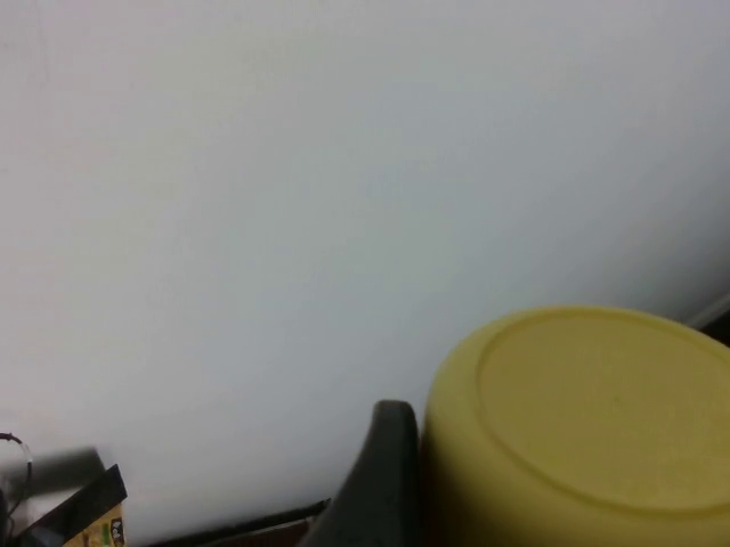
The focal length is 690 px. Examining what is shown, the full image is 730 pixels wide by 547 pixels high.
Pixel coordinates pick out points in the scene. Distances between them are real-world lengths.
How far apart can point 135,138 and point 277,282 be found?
15.5cm

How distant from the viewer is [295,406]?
0.610m

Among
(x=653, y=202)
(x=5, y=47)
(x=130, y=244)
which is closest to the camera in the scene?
(x=5, y=47)

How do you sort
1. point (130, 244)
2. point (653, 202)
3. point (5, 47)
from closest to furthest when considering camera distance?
point (5, 47)
point (130, 244)
point (653, 202)

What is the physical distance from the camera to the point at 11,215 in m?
0.342

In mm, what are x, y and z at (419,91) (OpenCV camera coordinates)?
(28, -104, 380)

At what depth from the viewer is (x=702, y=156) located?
0.550 metres

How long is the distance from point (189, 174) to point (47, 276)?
99mm

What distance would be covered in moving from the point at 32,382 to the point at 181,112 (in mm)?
222

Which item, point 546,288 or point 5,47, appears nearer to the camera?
point 5,47

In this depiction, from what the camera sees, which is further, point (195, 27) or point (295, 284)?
point (295, 284)

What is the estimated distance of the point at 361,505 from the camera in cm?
8.3

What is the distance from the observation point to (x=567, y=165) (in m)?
0.489

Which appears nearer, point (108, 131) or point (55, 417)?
point (108, 131)

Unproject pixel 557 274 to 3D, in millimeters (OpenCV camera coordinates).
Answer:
(165, -6, 609)

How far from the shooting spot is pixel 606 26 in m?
0.397

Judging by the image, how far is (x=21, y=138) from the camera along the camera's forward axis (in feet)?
1.017

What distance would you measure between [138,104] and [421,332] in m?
0.338

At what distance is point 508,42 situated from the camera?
1.237 feet

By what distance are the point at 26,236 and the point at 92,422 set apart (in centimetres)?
19.8

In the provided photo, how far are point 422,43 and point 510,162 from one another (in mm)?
132

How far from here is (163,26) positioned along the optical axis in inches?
11.68

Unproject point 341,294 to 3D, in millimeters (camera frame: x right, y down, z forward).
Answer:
(-20, 10, 504)
